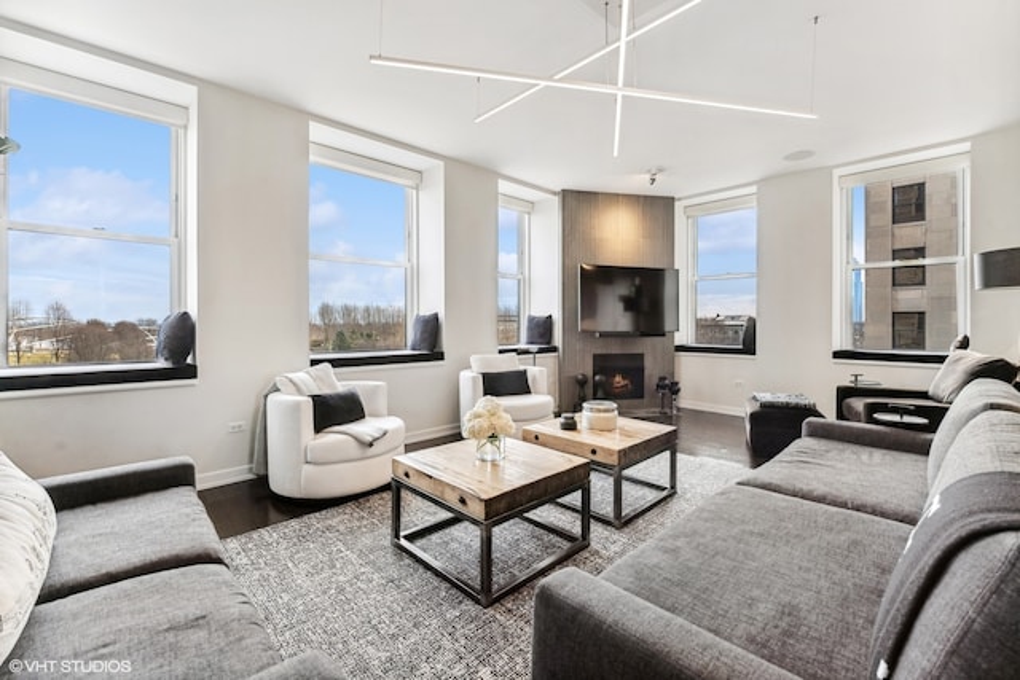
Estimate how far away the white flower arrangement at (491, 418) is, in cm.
231.2
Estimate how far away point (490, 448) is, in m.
2.393
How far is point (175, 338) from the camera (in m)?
3.135
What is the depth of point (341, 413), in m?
3.148
